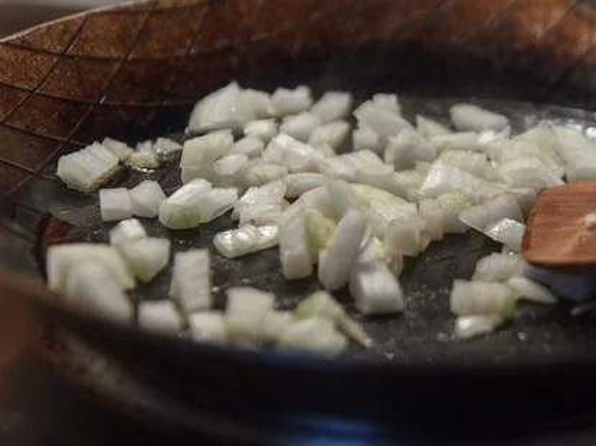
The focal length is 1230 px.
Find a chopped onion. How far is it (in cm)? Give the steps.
Pixel: (88, 252)
Opposite edges: (45, 261), (127, 266)
Size in the image = √((127 - 45)² + (266 - 261)²) = 82 px
Actual size ≈ 1.9 cm
Distance = focal length · actual size / size in the image = 1230 · 1.9 / 82 = 28.5 cm
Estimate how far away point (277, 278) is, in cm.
29.5
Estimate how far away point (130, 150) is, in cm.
34.3
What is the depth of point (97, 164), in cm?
32.8
